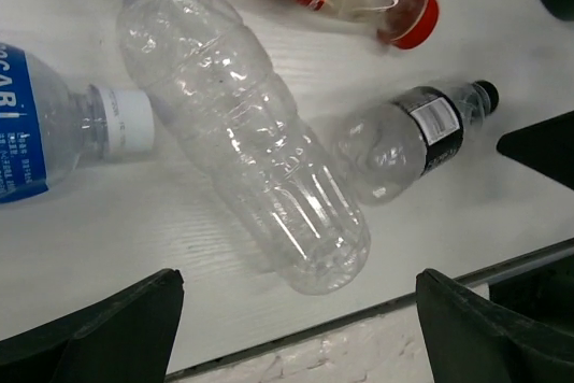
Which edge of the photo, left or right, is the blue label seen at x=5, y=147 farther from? right
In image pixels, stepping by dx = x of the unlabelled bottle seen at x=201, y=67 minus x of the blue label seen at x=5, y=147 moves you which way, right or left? right
